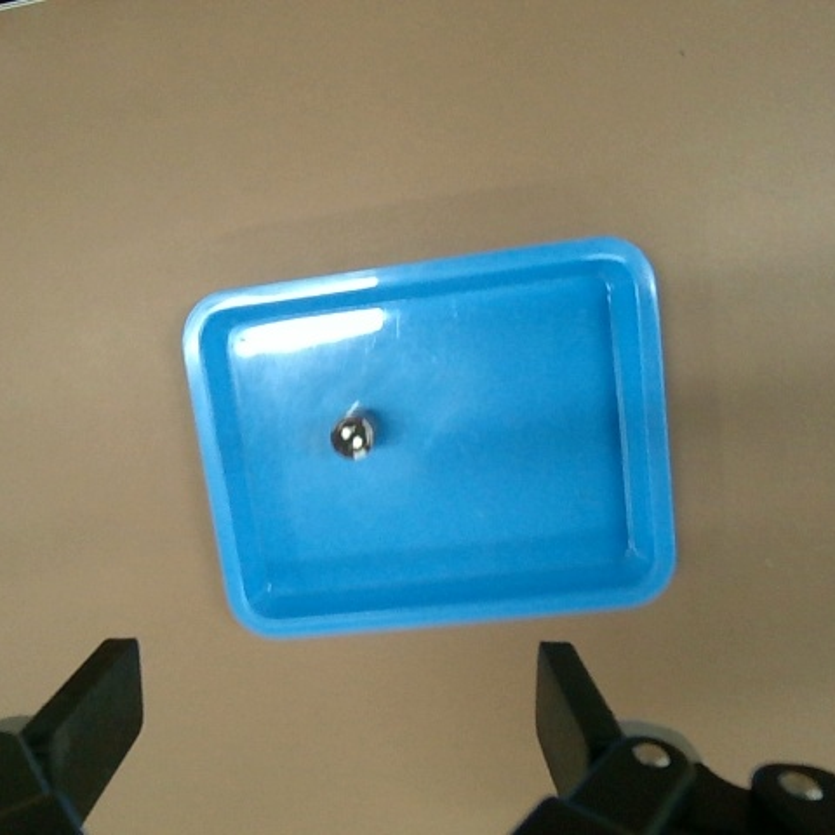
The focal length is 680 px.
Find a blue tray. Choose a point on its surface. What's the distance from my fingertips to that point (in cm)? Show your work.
Where the fingertips would meet: pixel (338, 679), depth ~ 16.4 cm
Blue tray: pixel (505, 494), depth ~ 51.1 cm
Forward = object depth - fingertip depth = 51.1 - 16.4 = 34.7 cm
Right of the fingertips ~ 10.4 cm
Down from the fingertips ~ -0.9 cm
Straight-line distance = sqrt(forward**2 + right**2 + down**2) = sqrt(34.7**2 + 10.4**2 + (-0.9)**2) = 36.2 cm
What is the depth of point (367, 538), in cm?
52.4
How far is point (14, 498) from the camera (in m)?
0.54
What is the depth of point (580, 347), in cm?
49.0
